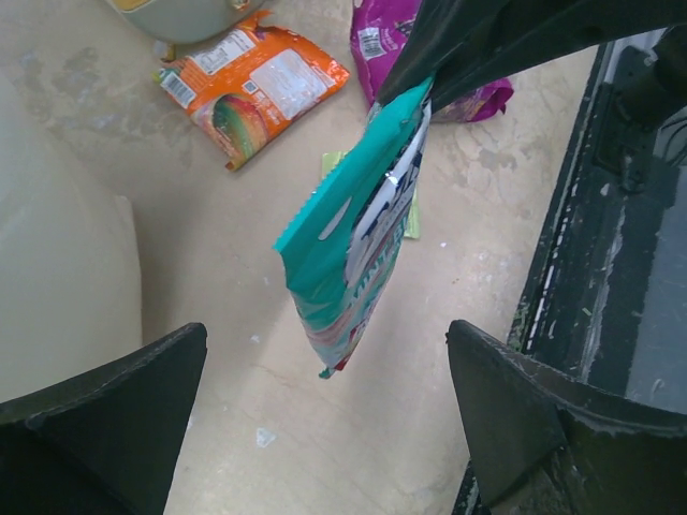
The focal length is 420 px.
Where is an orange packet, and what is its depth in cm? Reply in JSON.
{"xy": [244, 88], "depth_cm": 41.1}
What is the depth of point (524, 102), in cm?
51.0
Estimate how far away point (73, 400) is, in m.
0.079
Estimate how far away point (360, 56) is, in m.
0.428
